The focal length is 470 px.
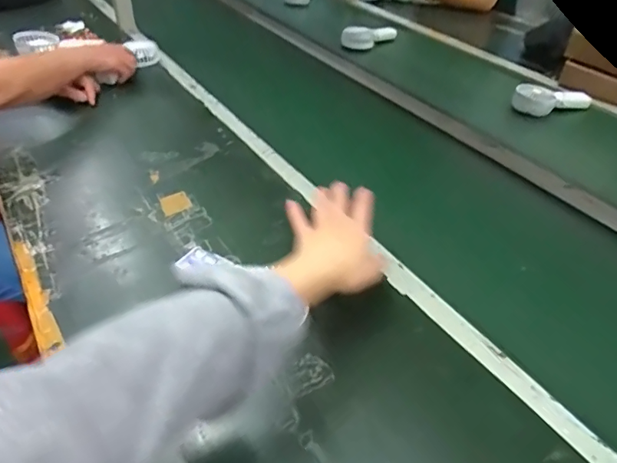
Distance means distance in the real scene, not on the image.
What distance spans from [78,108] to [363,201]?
25.40 inches

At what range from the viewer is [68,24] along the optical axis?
3.810ft

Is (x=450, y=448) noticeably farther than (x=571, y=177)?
No

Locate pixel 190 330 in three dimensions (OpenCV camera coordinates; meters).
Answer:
(-0.074, 0.062, 0.295)

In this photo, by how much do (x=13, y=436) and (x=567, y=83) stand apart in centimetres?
125.1

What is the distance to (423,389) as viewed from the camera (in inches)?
19.95

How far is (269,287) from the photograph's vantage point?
351 mm

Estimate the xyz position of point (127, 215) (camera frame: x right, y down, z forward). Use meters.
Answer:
(-0.268, -0.024, 0.701)

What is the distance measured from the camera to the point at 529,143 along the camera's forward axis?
1.15 metres

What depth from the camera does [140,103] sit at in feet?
3.11

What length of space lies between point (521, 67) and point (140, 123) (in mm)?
971

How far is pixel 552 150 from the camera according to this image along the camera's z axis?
3.748 feet

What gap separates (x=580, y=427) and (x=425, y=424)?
0.16 metres

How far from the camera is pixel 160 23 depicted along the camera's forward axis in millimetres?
1260

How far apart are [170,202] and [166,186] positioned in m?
0.05

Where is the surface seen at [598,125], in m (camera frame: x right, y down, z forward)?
(0.654, -0.240, 1.066)

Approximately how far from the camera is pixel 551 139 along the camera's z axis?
1.13m

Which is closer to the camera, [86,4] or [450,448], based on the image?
[450,448]

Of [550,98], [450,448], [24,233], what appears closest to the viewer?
[450,448]

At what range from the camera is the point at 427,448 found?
468 millimetres

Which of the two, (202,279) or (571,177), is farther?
(571,177)

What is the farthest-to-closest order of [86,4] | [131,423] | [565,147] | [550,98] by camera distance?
[86,4]
[565,147]
[550,98]
[131,423]

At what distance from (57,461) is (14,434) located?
0.89 inches
